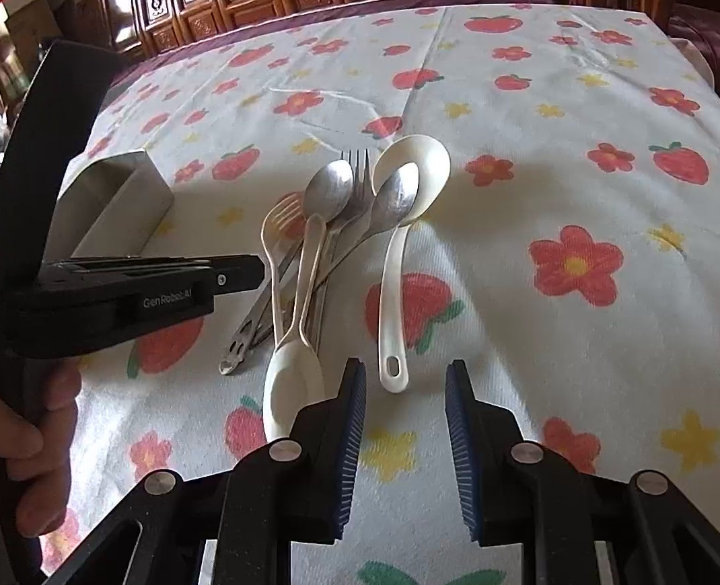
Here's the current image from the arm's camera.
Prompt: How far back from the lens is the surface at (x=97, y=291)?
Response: roughly 4.1 inches

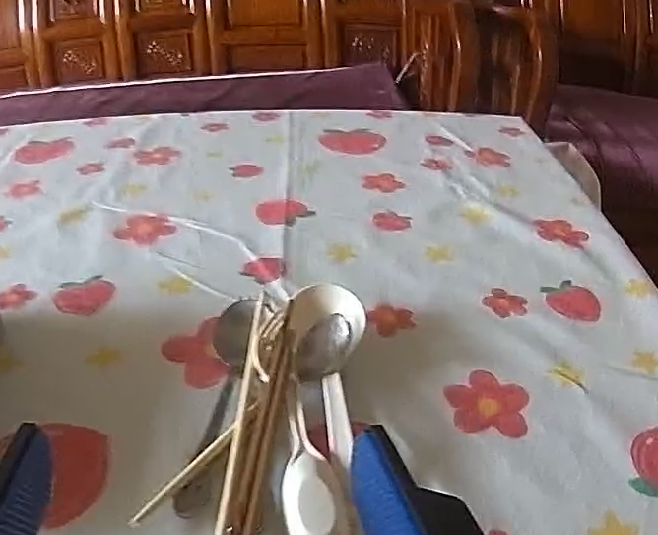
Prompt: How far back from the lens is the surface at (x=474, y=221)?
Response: roughly 21.8 inches

